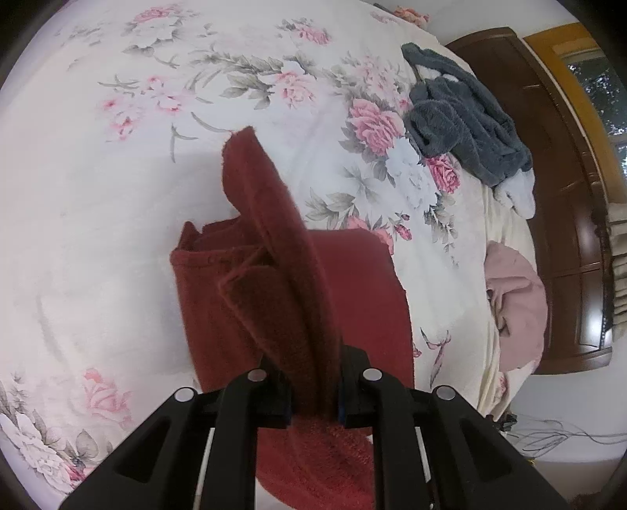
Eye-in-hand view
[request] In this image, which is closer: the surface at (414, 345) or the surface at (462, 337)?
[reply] The surface at (414, 345).
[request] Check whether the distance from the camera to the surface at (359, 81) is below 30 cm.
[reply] No.
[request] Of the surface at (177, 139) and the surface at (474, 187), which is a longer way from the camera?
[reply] The surface at (474, 187).
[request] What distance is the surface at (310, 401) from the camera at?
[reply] Approximately 8.9 cm.
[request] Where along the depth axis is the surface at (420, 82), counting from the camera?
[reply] Approximately 48.1 cm.
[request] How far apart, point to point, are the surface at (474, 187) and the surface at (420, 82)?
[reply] Approximately 34.0 cm.
